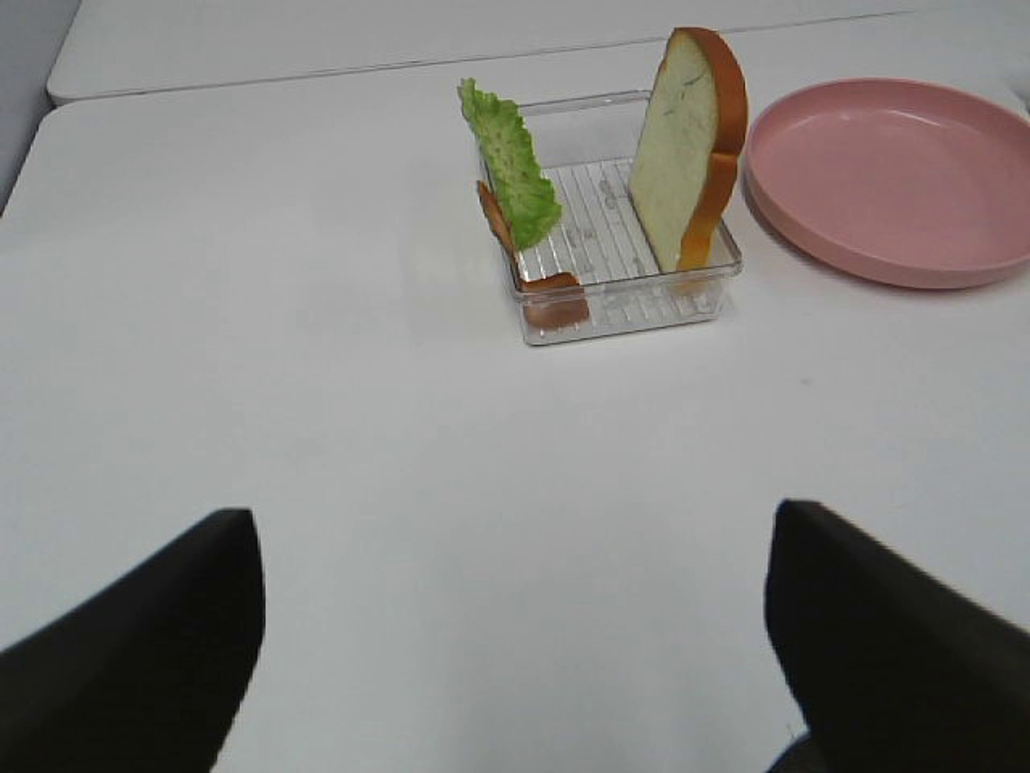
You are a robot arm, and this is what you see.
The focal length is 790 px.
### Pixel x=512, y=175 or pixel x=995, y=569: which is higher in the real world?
pixel x=512, y=175

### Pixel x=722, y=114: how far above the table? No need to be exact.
5 in

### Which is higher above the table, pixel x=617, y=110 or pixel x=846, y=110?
pixel x=617, y=110

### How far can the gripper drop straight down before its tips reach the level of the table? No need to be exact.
10 in

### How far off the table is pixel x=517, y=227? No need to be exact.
1 in

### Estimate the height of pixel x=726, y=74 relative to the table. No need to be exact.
5 in

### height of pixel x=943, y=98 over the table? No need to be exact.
1 in

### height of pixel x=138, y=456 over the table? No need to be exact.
0 in

